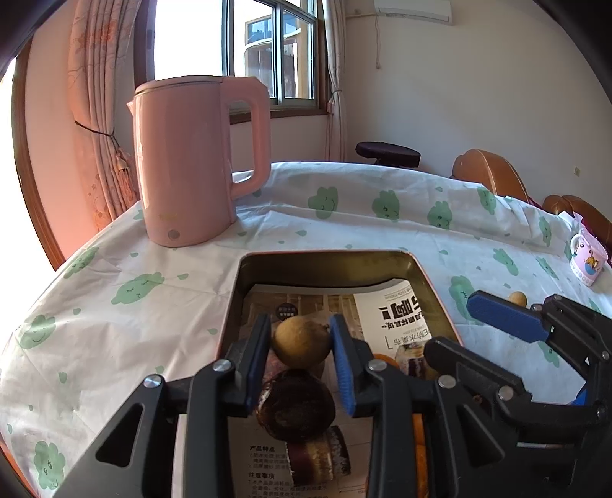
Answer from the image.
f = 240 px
Locate a round tan fruit with one point.
(x=301, y=345)
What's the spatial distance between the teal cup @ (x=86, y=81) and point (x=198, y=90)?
no teal cup in this image
Do you have the worktop in sight? (Y/N)
Y
Give the pixel coordinates of a dark round fruit.
(x=295, y=410)
how far away is point (x=293, y=104) from the camera in this shot
~159.9cm
Not the pixel distance, the real one: how far is point (x=223, y=262) from the pink kettle @ (x=191, y=165)?
~12.3cm
